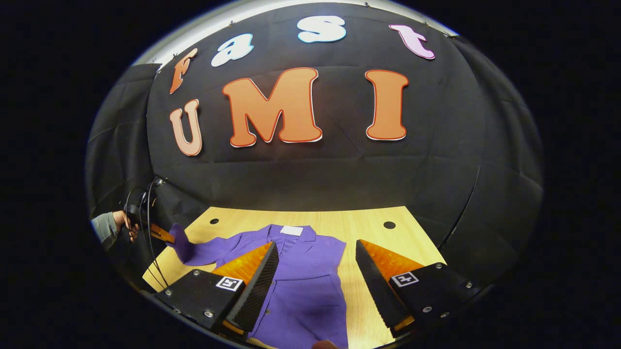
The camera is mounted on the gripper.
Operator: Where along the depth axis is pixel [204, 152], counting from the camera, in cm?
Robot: The depth is 58.0 cm.
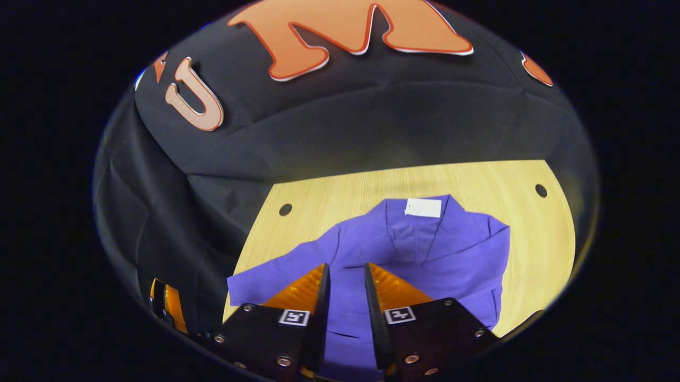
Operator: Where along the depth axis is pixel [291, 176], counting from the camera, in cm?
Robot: The depth is 59.9 cm.
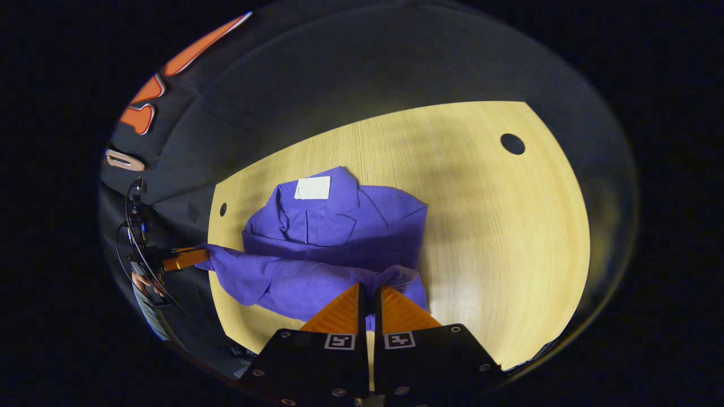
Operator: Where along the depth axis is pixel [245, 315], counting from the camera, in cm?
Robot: The depth is 33.4 cm.
